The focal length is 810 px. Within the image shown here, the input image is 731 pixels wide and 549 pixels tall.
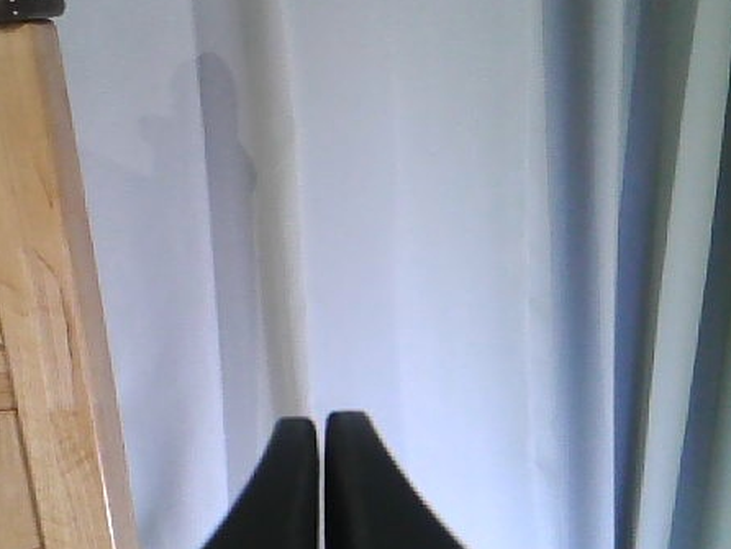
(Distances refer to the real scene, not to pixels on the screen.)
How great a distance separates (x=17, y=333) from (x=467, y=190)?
39.5 centimetres

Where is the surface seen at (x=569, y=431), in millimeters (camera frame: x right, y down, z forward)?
(219, 170, 897)

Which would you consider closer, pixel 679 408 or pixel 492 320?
pixel 492 320

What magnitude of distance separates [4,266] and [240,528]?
0.57 m

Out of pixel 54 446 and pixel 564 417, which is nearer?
pixel 54 446

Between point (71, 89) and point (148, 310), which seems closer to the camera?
point (71, 89)

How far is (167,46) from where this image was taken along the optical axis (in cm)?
70.6

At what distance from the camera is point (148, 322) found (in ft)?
2.53

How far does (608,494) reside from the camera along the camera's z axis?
90.6 centimetres

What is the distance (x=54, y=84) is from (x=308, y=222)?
0.743 ft

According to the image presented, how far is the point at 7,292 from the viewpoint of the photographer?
0.60 m

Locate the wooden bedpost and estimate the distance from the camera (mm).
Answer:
[25,322], 612 mm

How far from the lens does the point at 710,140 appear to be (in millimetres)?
796

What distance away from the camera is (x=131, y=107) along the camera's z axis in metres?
0.72

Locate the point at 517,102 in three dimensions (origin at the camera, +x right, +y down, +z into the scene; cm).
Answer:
(13.0, -14.8, 71.0)

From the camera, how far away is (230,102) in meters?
0.72

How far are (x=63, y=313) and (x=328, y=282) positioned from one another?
0.22 meters

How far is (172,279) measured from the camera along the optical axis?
766mm
